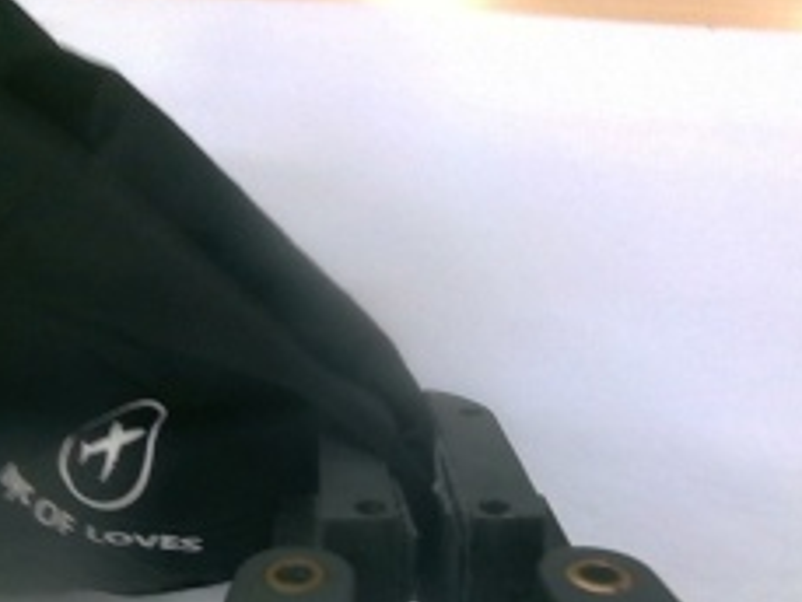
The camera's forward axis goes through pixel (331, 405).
Q: How is the logo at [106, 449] positioned relative to the camera? Give its x, y, z in centimetres, where the axes are x right, y up, z backward.
A: (-4.2, -0.8, -14.1)
